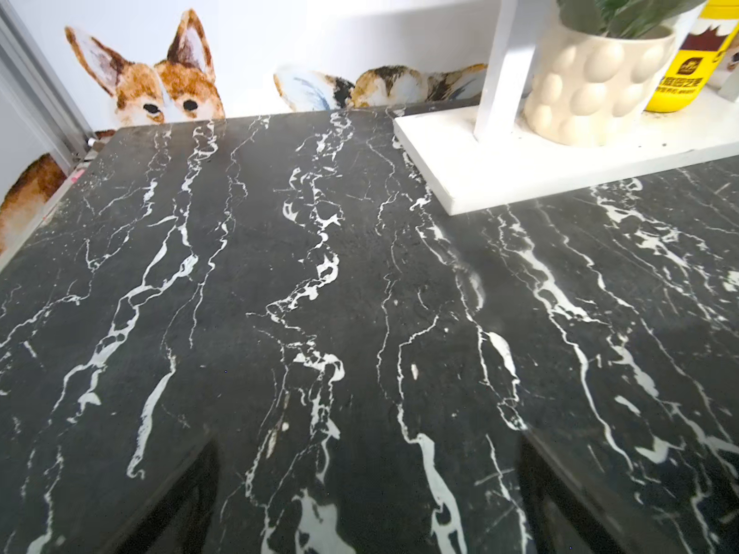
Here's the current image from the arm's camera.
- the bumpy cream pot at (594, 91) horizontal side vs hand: Right.
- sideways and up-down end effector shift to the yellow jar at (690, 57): Right: 31cm / up: 12cm.
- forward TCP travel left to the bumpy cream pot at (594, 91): 24cm.
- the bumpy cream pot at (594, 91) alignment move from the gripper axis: Right: 19cm / up: 9cm.
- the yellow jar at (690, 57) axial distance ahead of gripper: 29cm.
